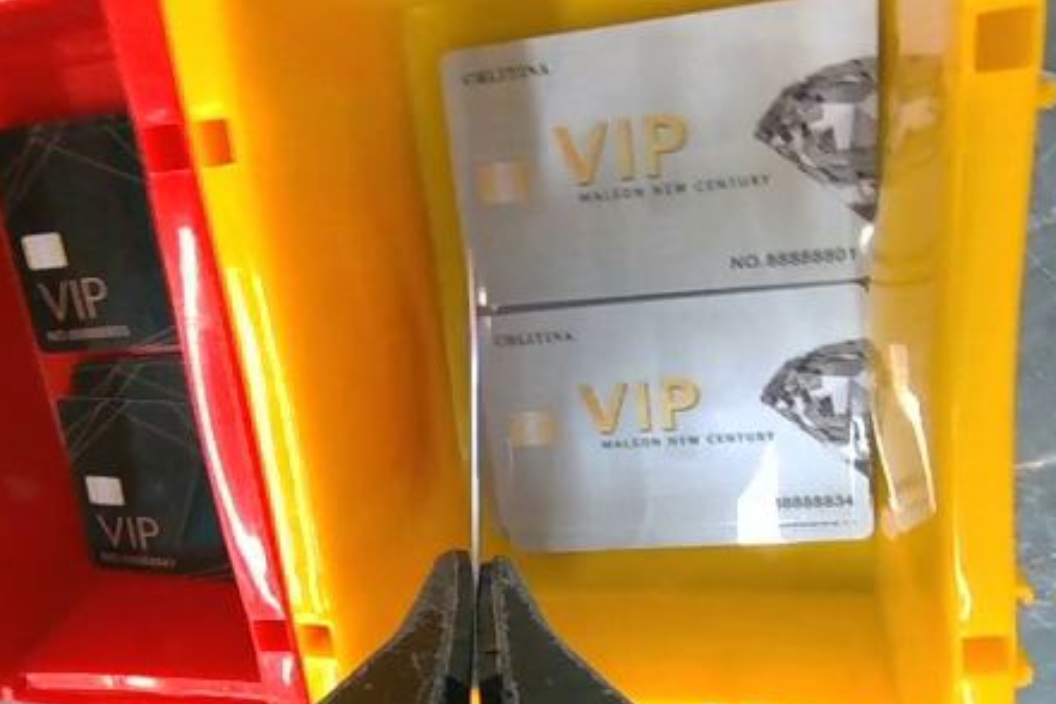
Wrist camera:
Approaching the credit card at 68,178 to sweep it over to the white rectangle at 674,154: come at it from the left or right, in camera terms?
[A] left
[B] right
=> A
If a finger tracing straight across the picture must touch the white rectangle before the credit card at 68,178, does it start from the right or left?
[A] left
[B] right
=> B
